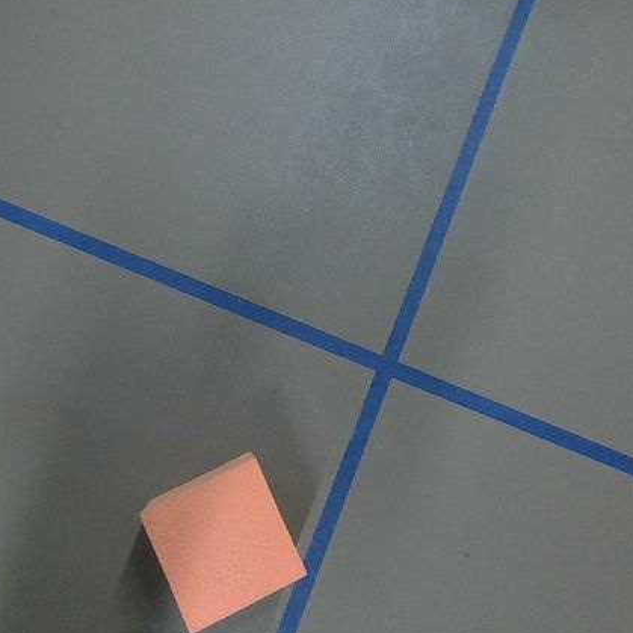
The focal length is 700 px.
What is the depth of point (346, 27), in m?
0.444
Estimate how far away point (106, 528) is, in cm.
38.3
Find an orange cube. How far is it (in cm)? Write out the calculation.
Position in the image: (221, 541)
Endpoints: (191, 480), (251, 604)
Size in the image = √((251 − 191)² + (604 − 480)²) = 138 px
Real size ≈ 6.4 cm
Distance = focal length × real size ÷ size in the image = 700 × 6.4 ÷ 138 = 32.5 cm
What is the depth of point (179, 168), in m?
0.419
